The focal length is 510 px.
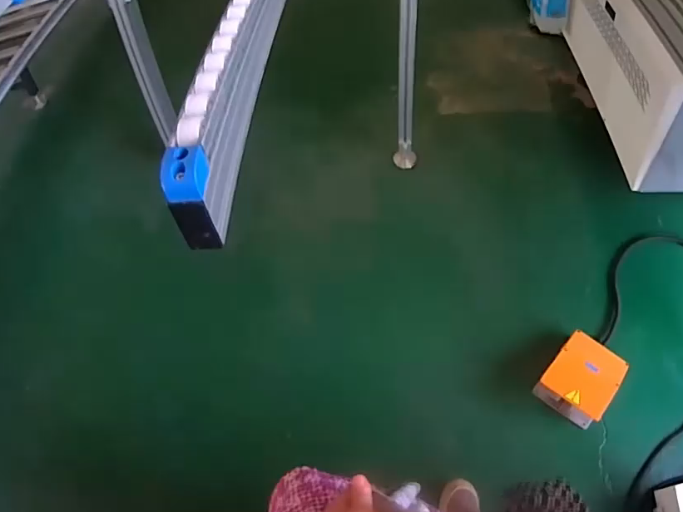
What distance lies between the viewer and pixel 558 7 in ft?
5.222

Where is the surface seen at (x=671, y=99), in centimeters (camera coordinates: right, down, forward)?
(84.7, -41.6, 109.2)

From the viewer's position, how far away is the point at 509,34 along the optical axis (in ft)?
6.685

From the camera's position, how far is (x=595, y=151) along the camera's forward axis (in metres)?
1.673

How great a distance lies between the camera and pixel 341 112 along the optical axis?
62.27 inches

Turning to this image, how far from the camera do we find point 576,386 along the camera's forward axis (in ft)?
3.624

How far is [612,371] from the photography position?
44.32 inches

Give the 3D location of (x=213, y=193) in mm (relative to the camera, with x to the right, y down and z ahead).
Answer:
(-139, -65, 535)

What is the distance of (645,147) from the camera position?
1227 millimetres

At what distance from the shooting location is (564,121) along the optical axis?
1.728 meters

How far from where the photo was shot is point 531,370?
1295 millimetres
